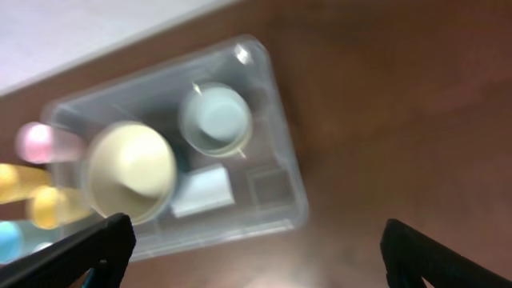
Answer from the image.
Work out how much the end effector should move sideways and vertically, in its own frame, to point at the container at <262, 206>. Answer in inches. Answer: Right by 0.5 inches; down by 9.3 inches.
